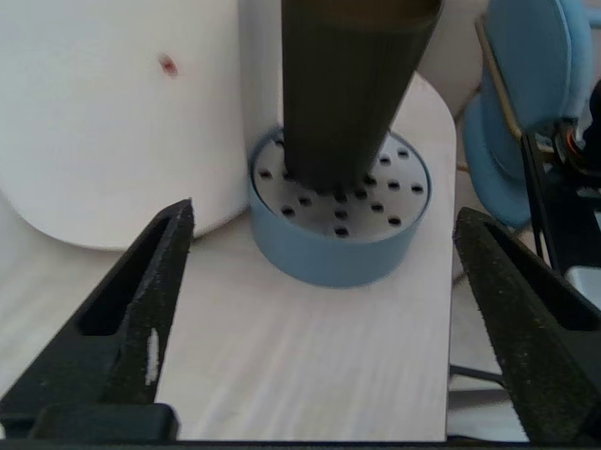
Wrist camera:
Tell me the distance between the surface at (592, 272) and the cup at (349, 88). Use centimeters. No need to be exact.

28 cm.

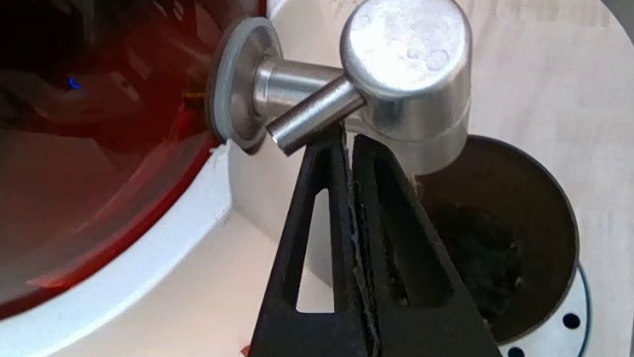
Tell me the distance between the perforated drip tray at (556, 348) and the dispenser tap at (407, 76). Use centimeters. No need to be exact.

23 cm.

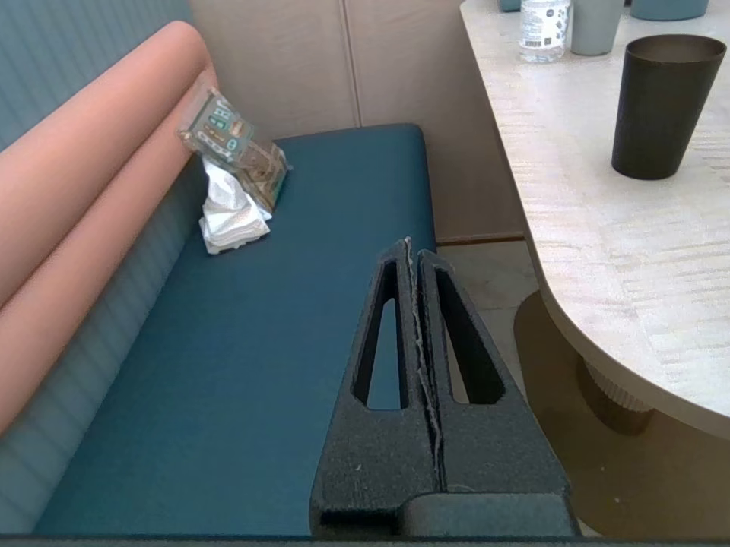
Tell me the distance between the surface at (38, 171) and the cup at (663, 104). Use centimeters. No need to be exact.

70 cm.

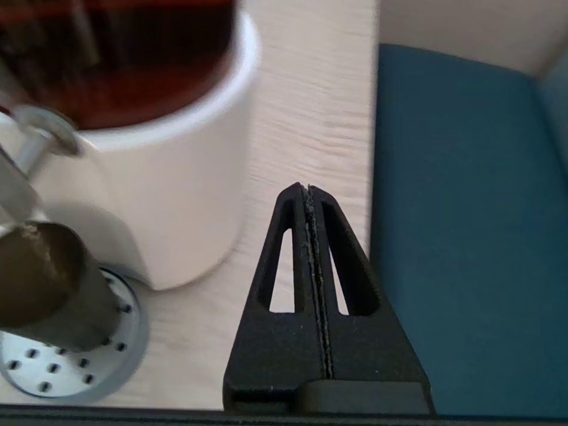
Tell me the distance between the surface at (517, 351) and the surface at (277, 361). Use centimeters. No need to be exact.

80 cm.

